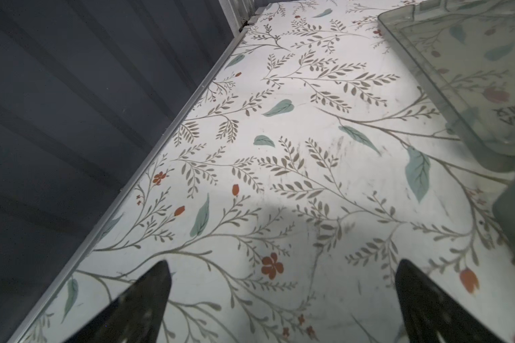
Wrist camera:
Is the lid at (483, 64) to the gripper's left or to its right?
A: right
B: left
A
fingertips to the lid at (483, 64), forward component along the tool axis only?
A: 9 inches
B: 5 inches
B
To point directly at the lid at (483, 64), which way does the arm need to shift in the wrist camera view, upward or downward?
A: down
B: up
B
